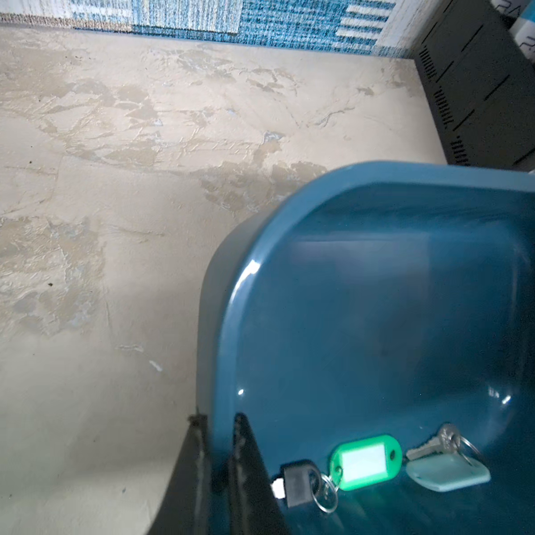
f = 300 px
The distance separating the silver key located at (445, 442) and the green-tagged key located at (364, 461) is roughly 6.0 cm.
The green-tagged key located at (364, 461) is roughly 2.6 cm across.
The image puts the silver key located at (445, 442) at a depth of 18.7 cm.
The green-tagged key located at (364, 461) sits 17.2 cm from the camera.
